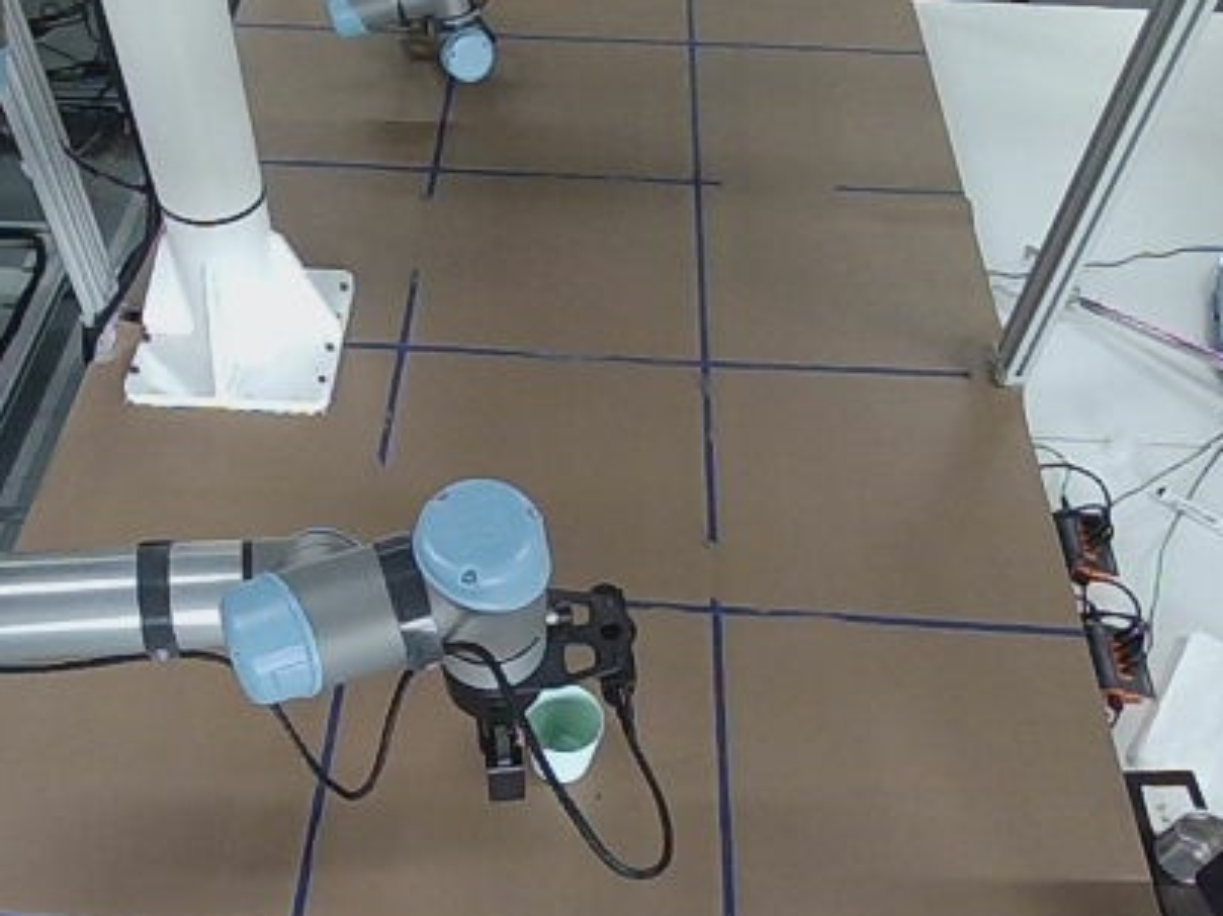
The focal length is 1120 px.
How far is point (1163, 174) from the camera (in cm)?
189.0
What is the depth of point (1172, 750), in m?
1.236
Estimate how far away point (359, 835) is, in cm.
108.5
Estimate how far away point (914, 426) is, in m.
1.407
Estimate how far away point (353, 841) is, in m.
1.083
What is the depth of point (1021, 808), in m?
1.100
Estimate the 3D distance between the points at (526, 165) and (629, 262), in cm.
28.0
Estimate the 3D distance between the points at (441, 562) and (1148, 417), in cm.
134.7
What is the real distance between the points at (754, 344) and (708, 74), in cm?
67.3
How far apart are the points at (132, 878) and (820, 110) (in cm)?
157.6
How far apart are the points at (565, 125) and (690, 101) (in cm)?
22.8
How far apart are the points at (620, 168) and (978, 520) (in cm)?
80.3
